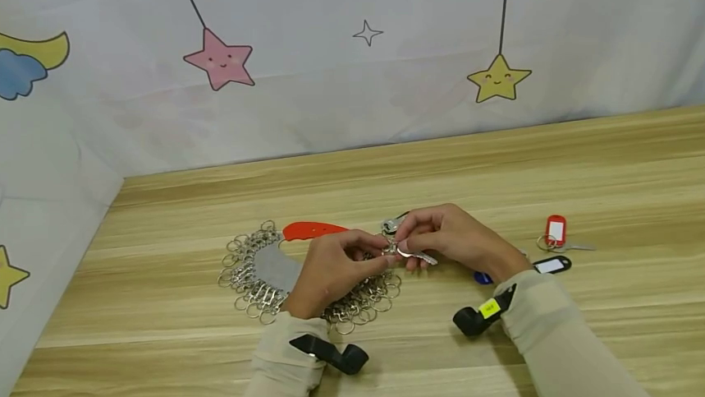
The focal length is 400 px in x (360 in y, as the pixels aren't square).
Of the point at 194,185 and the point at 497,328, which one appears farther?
the point at 194,185

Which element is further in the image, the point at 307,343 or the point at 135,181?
the point at 135,181

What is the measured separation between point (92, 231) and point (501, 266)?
0.630 meters

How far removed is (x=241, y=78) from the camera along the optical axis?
23.90 inches

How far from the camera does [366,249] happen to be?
0.525m

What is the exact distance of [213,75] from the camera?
60.3cm

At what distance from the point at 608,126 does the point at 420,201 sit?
33.6 centimetres

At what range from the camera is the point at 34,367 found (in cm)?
50.4

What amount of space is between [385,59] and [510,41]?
17.4 cm

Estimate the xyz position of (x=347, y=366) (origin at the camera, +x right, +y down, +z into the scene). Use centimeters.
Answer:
(-0.5, 18.7, 40.1)

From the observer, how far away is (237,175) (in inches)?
27.68

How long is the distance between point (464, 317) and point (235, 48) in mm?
497

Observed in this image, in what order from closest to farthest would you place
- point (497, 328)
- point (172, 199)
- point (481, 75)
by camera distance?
point (497, 328) < point (481, 75) < point (172, 199)

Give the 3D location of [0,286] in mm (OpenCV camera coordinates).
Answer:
(-444, 123, 493)

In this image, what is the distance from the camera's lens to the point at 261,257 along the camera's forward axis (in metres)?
0.567

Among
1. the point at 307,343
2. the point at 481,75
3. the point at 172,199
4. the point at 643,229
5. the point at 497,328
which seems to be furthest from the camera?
the point at 172,199

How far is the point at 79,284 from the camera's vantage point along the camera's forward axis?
58.6cm

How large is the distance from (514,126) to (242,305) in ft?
1.768

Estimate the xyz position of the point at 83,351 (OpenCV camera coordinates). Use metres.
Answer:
(-0.348, 0.220, 0.507)

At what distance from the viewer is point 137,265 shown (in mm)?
593

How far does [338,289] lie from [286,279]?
0.339 feet

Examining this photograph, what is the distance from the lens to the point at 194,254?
590 mm

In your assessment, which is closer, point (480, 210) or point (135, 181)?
point (480, 210)
